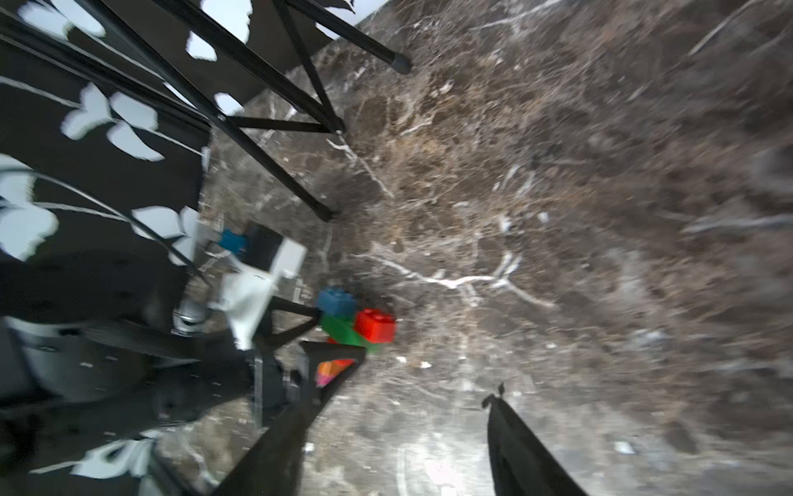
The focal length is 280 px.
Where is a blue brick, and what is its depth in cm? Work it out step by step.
Location: (337, 304)
Edge pixels: (317, 298), (357, 306)
Apparent span = sqrt((357 - 317)^2 + (306 - 298)^2) = 41 px
Physical span ≈ 4.8 cm
Distance from the camera = focal length * physical span / apparent span = 280 * 4.8 / 41 = 32.8 cm
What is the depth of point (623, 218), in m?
0.20
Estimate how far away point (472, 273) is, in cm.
26.1
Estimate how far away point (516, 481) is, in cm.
7.2
